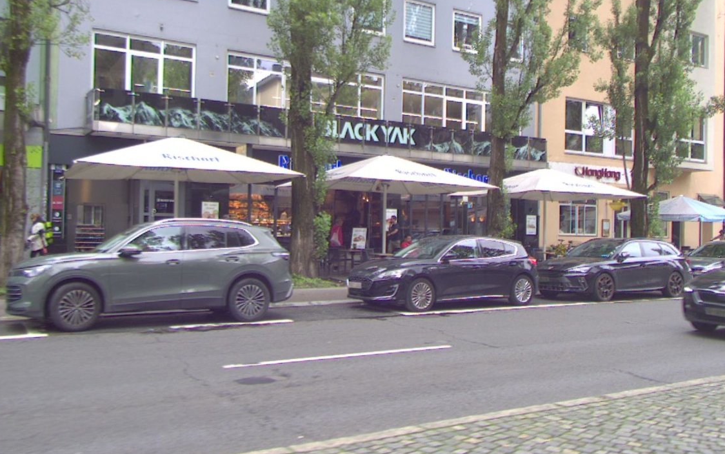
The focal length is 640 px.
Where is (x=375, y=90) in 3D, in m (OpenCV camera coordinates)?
(0.49, -5.23, 25.22)

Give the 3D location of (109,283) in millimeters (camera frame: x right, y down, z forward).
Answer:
(-3785, 814, 9360)

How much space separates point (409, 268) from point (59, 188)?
12277mm

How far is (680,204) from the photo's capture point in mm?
25164

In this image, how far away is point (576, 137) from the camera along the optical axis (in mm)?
30793

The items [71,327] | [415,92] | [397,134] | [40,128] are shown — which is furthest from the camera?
[415,92]

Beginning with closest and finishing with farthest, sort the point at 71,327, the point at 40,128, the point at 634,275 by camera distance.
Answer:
the point at 71,327, the point at 634,275, the point at 40,128

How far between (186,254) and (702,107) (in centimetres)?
2721

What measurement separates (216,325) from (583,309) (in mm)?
6926

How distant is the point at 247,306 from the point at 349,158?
403 inches

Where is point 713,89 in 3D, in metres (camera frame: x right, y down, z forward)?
(19.25, -7.28, 35.66)

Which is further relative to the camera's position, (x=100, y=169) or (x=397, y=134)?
(x=397, y=134)

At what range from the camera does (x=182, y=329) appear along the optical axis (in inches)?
366

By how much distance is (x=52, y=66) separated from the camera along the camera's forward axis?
18.7 metres

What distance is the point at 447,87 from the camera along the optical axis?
2754cm

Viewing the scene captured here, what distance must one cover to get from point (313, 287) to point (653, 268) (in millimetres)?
8511

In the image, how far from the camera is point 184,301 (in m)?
9.87

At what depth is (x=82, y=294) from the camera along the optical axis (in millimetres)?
9171

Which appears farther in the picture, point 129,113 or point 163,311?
point 129,113

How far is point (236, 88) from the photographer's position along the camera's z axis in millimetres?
26975

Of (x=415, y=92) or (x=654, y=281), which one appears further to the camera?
(x=415, y=92)

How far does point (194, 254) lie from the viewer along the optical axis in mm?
9974

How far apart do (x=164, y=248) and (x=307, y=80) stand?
339 inches
